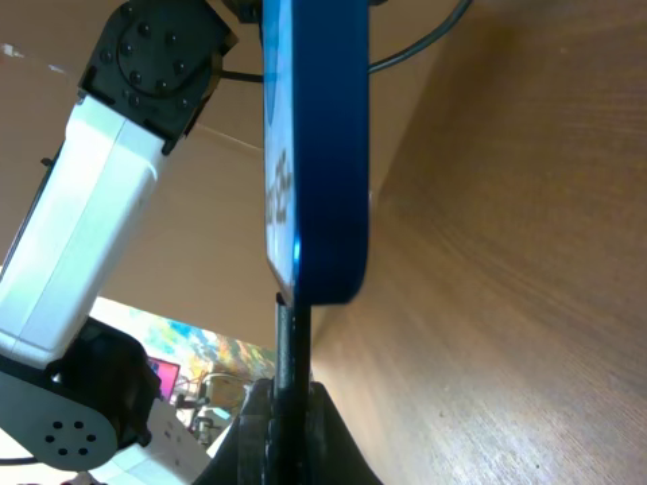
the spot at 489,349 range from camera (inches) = 17
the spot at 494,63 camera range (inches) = 25
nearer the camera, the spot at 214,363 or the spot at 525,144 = spot at 525,144
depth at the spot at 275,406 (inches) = 3
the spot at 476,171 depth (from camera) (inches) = 23
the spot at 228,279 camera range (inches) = 35
